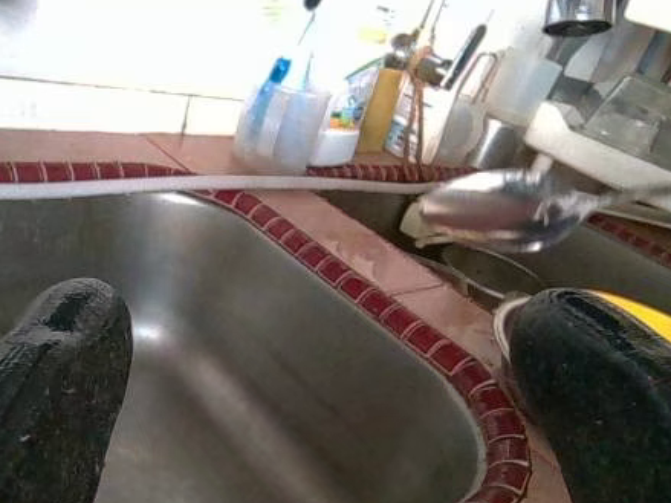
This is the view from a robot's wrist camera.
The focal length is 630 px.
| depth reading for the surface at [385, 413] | 0.38 m |
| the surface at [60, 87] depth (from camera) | 0.45 m |
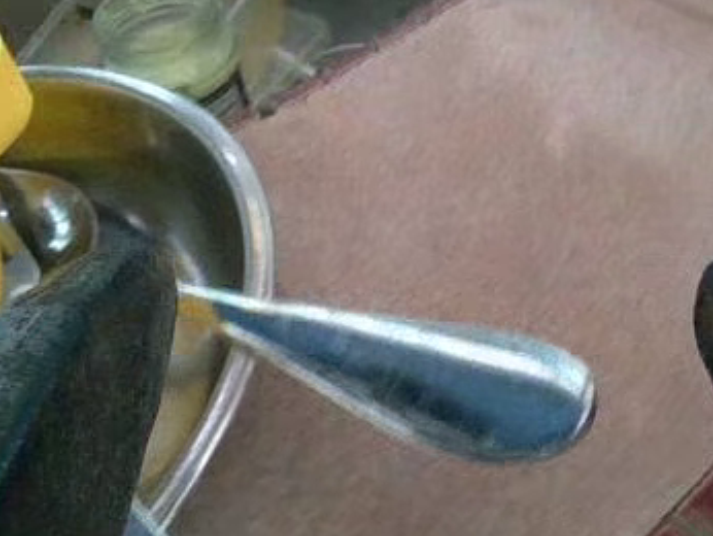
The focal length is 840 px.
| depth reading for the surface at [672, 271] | 0.18 m |
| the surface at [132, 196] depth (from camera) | 0.20 m |
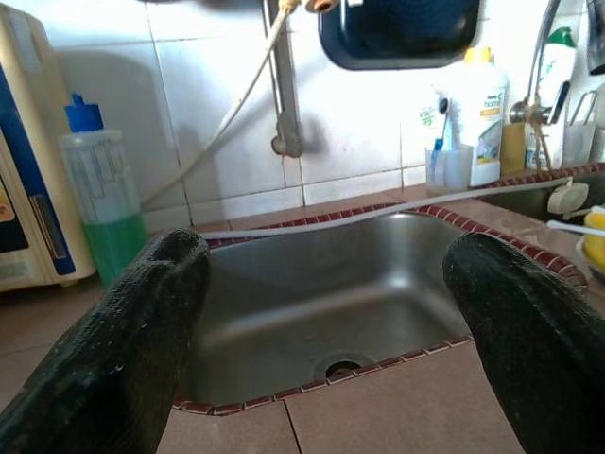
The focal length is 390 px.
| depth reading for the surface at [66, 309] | 0.40 m |
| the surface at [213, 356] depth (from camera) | 0.53 m |
